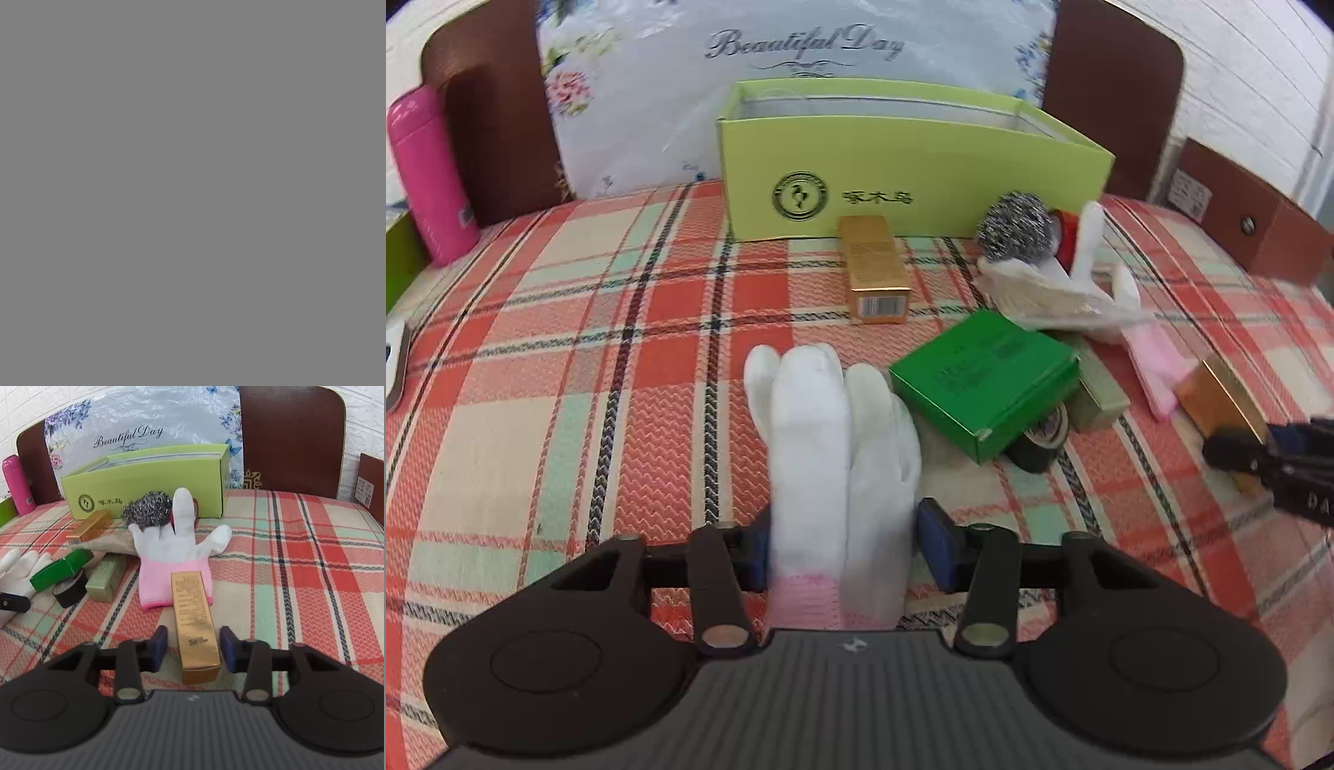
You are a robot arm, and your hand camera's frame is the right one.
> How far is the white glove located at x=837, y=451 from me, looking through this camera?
5.1 in
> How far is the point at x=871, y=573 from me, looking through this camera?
4.9 in
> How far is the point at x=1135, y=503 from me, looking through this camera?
6.6 in
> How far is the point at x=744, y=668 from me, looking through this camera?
2.1 in
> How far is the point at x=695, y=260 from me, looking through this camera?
10.2 in
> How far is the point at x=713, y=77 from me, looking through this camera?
11.5 in
